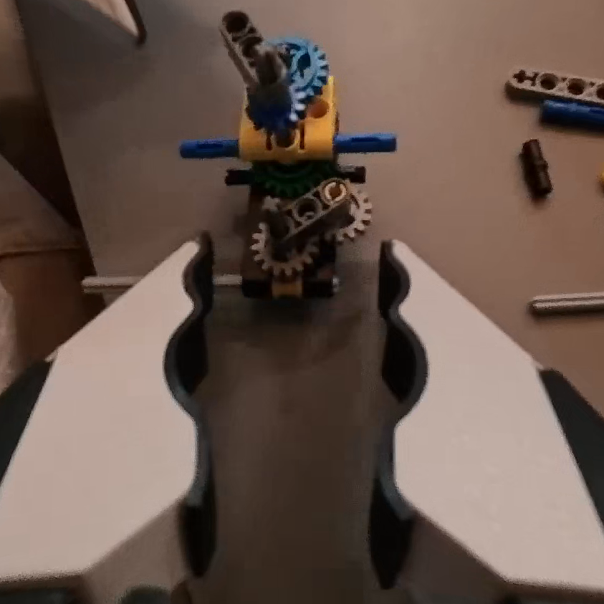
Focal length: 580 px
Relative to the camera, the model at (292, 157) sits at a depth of 137 millimetres.
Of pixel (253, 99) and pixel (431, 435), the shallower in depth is pixel (431, 435).
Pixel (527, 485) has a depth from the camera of 73 millimetres.
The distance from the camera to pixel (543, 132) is 171 millimetres.
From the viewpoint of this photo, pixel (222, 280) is 166 millimetres away.
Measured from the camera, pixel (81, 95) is 193 millimetres away.
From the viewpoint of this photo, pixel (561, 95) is 170 millimetres away.
